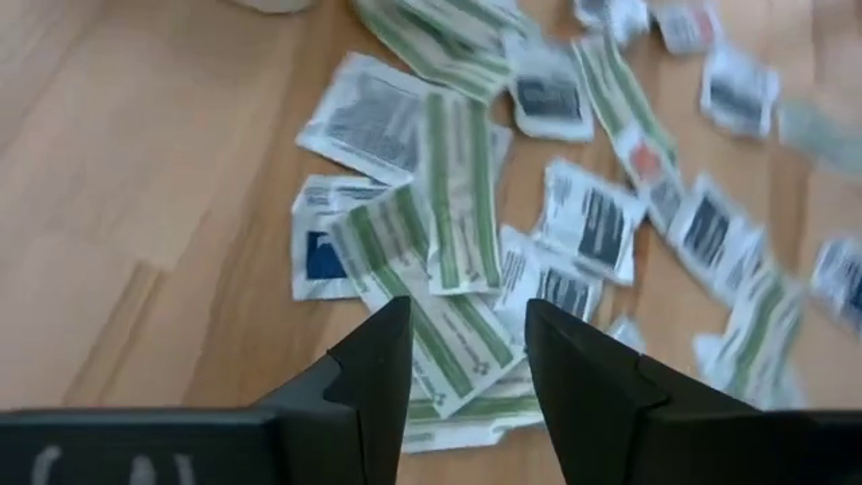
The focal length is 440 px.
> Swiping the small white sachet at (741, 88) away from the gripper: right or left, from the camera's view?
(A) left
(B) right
(B) right
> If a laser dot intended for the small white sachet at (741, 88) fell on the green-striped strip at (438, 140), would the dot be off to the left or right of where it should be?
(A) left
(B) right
(A) left
